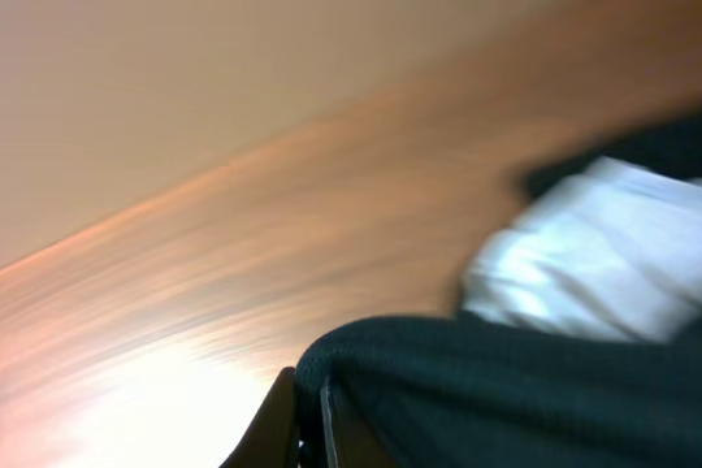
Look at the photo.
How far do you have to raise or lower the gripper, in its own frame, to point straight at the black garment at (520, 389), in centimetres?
Down by 16.8cm
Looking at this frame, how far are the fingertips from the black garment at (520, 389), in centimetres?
28.7cm
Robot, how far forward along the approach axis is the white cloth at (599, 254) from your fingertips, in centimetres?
22.4cm
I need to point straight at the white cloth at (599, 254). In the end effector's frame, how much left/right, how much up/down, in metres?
Right by 0.229m, down by 0.082m
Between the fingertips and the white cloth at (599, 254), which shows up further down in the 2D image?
The fingertips
